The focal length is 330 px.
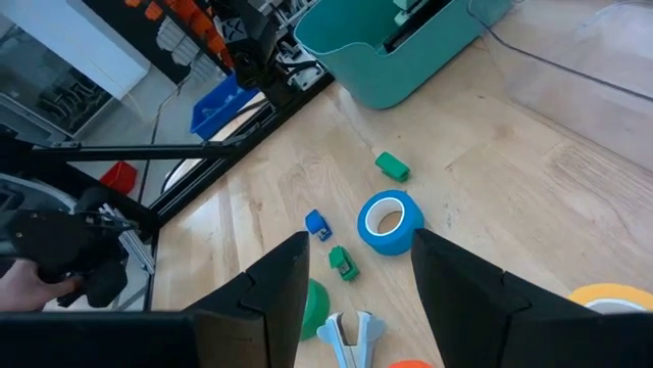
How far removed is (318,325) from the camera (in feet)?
1.05

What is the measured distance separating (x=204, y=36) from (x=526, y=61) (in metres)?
2.48

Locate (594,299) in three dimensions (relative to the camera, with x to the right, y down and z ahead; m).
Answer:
(0.163, 0.069, 0.201)

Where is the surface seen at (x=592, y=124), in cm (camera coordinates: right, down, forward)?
(22.9, -5.4, 28.5)

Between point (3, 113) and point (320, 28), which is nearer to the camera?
point (320, 28)

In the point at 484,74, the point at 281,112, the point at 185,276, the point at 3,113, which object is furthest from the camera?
the point at 3,113

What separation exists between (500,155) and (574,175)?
65 millimetres

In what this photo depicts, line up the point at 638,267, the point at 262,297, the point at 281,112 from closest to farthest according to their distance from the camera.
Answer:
the point at 262,297 < the point at 638,267 < the point at 281,112

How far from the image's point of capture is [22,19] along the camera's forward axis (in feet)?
12.79

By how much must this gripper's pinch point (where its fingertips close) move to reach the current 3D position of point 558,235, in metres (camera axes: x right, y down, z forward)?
(0.167, 0.019, 0.145)

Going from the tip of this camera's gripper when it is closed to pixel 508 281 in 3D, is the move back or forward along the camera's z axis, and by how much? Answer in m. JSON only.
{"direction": "back", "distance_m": 0.040}

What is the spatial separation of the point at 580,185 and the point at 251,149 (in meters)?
0.50

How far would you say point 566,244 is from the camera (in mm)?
247

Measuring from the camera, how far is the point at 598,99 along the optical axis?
0.29 metres

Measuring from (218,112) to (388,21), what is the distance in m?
1.84

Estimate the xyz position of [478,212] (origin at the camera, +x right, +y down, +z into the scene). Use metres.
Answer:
(0.136, 0.023, 0.301)

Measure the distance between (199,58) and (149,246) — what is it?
2329 mm

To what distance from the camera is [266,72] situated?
1.765 ft

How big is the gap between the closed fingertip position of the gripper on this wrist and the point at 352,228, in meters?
0.27

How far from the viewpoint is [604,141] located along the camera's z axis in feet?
0.89

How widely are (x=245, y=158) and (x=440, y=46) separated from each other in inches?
14.81

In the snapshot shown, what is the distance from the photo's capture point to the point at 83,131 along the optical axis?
4.77 m

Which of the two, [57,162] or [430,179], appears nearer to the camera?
[430,179]

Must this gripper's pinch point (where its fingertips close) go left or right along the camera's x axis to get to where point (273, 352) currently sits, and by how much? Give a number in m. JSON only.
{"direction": "left", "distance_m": 0.021}

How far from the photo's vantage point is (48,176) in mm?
519

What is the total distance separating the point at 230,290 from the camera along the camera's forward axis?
2.58 inches
